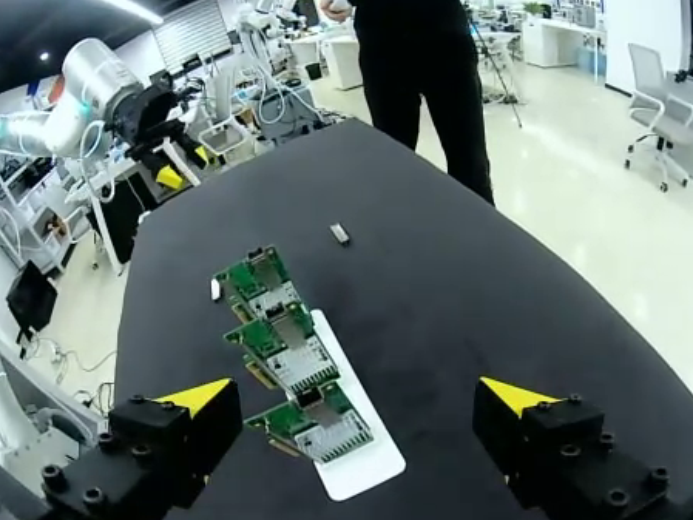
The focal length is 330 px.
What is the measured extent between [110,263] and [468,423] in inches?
124.97

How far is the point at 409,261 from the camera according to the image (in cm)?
43.7

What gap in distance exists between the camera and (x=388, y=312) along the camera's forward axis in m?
0.390

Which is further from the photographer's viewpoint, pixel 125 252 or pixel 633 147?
pixel 125 252

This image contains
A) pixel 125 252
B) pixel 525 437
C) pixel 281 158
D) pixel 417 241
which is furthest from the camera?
pixel 125 252

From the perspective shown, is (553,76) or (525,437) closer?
(525,437)

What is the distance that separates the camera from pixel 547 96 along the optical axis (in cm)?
256.5

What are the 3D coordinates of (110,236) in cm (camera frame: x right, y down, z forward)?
(-192.7, -20.4, 214.8)

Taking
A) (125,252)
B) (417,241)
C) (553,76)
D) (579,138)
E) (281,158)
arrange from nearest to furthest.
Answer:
1. (417,241)
2. (281,158)
3. (579,138)
4. (125,252)
5. (553,76)

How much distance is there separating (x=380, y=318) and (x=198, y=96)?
236.9 cm

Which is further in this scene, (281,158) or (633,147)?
(633,147)

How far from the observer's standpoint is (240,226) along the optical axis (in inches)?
24.47

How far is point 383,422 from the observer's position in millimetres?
295

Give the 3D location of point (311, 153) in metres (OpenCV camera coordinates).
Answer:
(-0.088, -0.257, 0.759)

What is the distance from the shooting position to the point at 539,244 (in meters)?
0.392

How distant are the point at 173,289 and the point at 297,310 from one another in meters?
0.416

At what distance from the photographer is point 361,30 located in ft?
2.918

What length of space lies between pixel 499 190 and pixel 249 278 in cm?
173.7

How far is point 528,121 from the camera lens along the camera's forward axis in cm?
222.3

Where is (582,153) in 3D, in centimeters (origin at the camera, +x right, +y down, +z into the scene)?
(164.6, -77.7, 177.4)

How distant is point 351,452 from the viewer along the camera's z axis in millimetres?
275

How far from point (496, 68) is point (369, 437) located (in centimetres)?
313.4

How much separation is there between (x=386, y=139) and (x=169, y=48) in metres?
5.734
